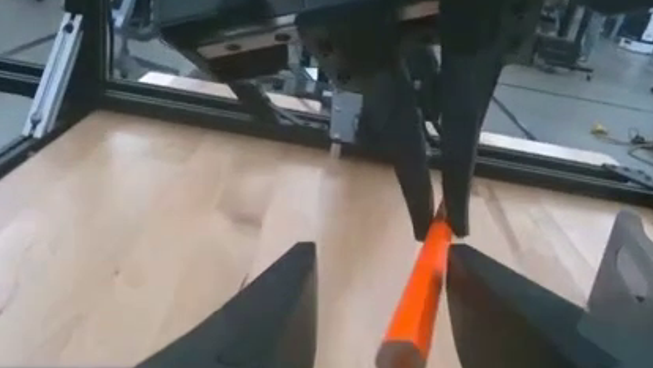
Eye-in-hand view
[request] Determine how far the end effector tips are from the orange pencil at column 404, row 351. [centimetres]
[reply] roughly 3.4 cm
